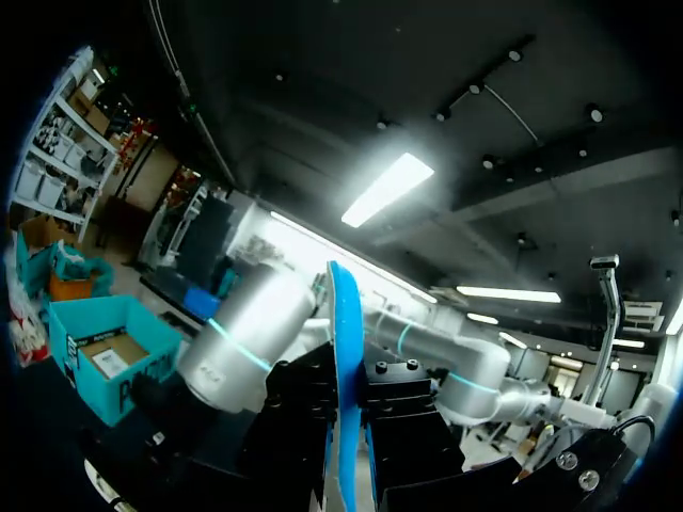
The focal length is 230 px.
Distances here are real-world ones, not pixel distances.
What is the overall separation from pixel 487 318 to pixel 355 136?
5.193 meters

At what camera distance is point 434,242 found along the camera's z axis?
11.410ft

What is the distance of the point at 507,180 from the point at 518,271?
1.964 meters

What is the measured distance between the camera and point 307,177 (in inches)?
146.42

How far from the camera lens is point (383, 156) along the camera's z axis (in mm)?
2581

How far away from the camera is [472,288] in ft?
12.694

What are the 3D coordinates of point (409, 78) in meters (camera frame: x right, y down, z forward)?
(0.538, -1.607, 1.429)

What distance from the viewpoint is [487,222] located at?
2.490 m

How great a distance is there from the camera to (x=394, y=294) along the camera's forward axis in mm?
5437

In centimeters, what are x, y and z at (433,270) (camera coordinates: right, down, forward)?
(176.1, 16.7, 439.0)

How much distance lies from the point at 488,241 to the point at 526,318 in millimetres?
3116

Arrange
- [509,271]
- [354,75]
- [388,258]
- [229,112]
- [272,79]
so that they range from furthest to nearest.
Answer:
[388,258] > [509,271] > [229,112] > [272,79] > [354,75]

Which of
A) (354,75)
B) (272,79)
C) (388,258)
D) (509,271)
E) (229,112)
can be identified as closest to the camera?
(354,75)

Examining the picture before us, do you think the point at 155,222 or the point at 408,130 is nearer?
the point at 408,130

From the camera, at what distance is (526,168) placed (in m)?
1.465

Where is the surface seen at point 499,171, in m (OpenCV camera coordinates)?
(1.570, -0.939, 1.801)

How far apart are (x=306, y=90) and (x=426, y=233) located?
2654 millimetres

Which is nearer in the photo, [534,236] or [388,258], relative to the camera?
[534,236]

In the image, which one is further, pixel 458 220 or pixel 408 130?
pixel 458 220

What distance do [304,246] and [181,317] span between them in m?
3.790

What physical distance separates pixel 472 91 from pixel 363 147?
5.455 ft

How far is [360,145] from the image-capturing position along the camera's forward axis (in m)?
2.585

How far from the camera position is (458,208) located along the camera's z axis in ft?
8.273
